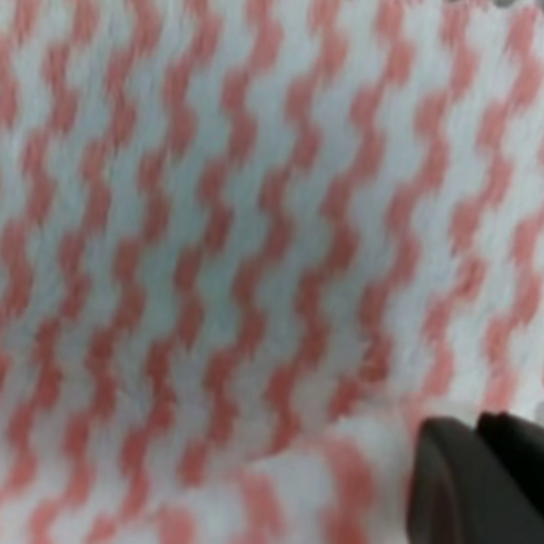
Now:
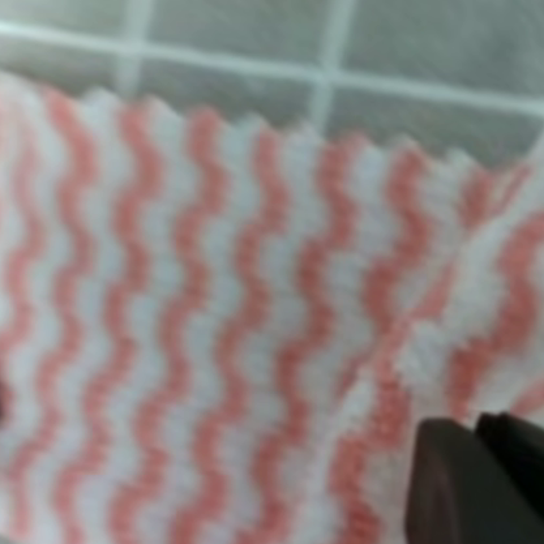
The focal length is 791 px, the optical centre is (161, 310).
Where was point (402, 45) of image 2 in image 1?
out of view
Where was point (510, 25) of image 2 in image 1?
out of view
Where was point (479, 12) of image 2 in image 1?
out of view
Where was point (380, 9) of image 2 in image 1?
out of view
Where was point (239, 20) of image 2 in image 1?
out of view
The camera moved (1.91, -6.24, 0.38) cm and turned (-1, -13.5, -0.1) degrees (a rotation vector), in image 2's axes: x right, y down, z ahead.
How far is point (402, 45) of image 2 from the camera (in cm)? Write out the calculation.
Same point in image 1: out of view, so can't triangulate
Estimated depth: about 18.0 cm
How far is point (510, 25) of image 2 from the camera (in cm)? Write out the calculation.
Same point in image 1: out of view, so can't triangulate
Estimated depth: about 17.2 cm
